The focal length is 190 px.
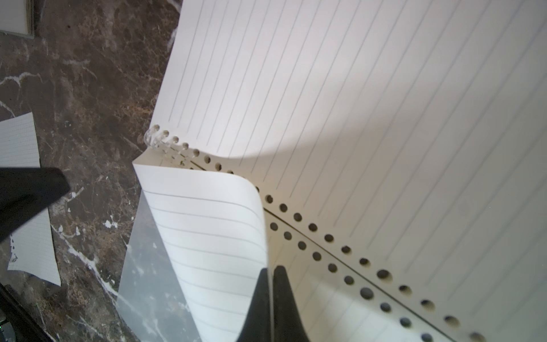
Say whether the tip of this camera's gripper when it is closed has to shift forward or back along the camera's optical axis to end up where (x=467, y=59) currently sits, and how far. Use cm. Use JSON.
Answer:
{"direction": "back", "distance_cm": 1.8}

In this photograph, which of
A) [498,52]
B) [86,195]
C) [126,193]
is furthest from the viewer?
[86,195]

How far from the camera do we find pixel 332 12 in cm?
9.4

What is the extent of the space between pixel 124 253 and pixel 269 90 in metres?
0.20

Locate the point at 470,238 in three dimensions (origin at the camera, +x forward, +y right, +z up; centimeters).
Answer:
(8.3, 8.6, -2.8)

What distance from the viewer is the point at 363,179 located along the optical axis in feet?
0.32

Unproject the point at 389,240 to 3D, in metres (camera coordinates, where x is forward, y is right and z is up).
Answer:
(0.095, 0.058, -0.033)

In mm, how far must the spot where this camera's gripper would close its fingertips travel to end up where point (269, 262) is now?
27

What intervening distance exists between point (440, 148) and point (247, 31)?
0.373 feet

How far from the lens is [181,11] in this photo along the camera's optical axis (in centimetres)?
12.8

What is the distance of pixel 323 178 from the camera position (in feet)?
0.34

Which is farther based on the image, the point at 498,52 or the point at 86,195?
the point at 86,195

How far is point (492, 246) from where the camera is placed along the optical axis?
0.264ft

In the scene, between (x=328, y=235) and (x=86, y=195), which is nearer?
(x=328, y=235)

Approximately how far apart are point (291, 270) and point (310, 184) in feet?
0.17

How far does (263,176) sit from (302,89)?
51mm

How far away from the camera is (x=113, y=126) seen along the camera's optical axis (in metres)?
0.17

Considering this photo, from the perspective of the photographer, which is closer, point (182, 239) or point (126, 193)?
point (182, 239)

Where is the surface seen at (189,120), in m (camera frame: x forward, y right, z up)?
(0.135, -0.058, 0.032)

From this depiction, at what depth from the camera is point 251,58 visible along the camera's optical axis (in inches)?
4.43

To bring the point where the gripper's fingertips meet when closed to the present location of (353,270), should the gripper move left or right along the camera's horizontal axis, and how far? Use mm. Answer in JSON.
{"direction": "right", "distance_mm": 43}

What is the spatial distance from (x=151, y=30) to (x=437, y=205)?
206 mm

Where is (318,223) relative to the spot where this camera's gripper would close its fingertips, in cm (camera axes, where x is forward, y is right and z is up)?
(1.3, 2.6, 2.3)

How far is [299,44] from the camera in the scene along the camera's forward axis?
0.334 feet

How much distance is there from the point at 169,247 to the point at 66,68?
212mm

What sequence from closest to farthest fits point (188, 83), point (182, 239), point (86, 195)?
point (182, 239) → point (188, 83) → point (86, 195)

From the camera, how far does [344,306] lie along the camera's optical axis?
107 mm
